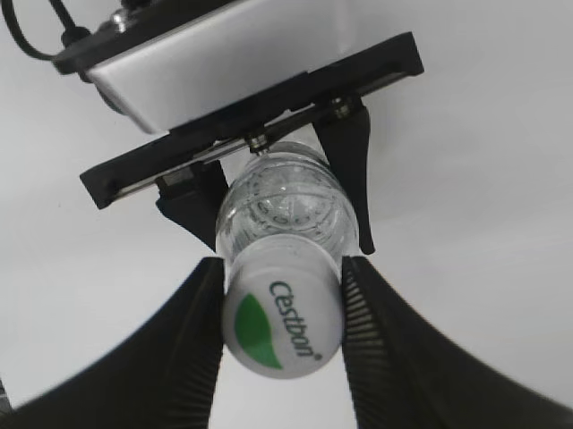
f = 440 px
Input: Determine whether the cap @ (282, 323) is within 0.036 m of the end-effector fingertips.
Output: Yes
